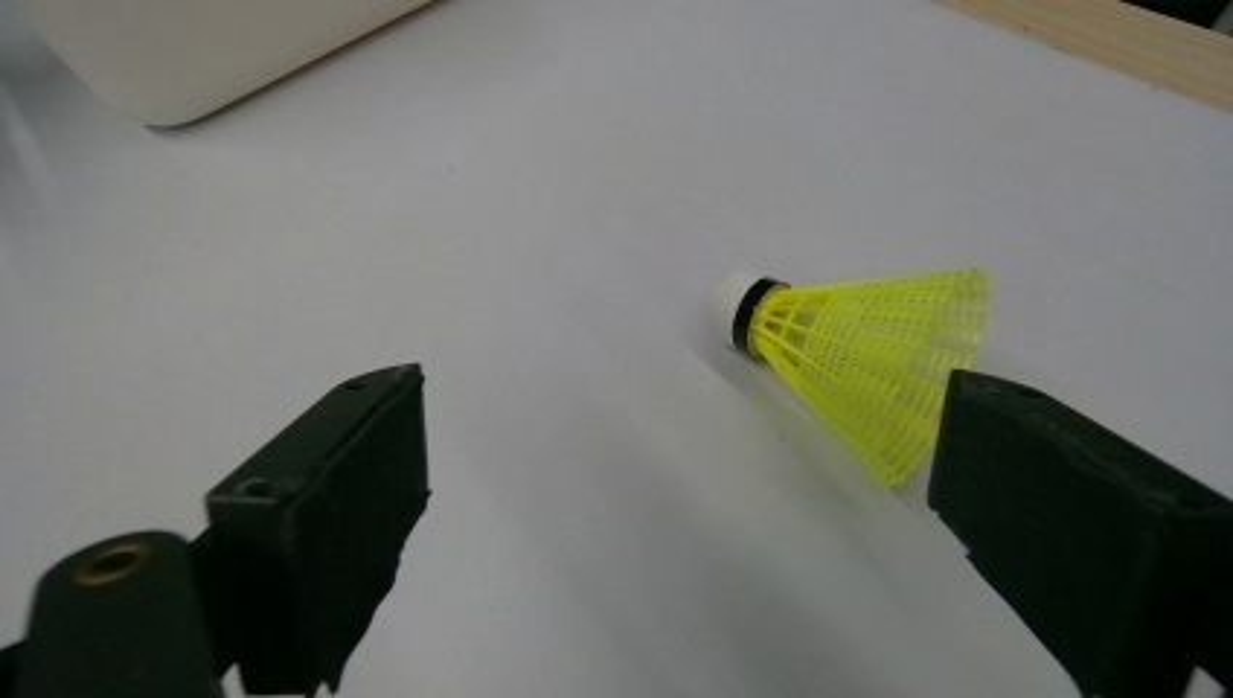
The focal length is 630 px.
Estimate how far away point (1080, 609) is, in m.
0.07
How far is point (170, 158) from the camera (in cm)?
31.2
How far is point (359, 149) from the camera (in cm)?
30.0
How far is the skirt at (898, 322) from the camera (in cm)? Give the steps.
Physical size ≈ 5.2 cm
Edges: (812, 411), (948, 272)
Size in the image = √((948 − 812)² + (411 − 272)²) = 194 px
Distance = focal length × physical size / size in the image = 630 × 5.2 / 194 = 16.9 cm
